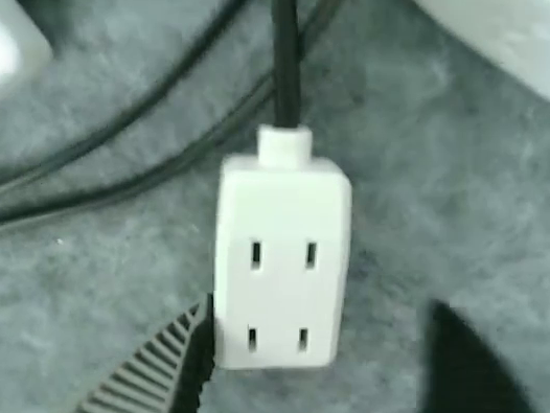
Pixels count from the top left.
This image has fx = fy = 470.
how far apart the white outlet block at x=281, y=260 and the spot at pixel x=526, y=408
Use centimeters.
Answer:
about 5.0 cm
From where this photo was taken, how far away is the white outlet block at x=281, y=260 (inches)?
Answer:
about 3.8 in
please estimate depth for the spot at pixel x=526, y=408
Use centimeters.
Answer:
about 8.3 cm
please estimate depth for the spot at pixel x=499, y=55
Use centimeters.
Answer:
about 9.1 cm
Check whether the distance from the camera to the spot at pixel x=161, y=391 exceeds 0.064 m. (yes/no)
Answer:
yes
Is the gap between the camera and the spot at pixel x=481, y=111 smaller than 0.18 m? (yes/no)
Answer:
yes
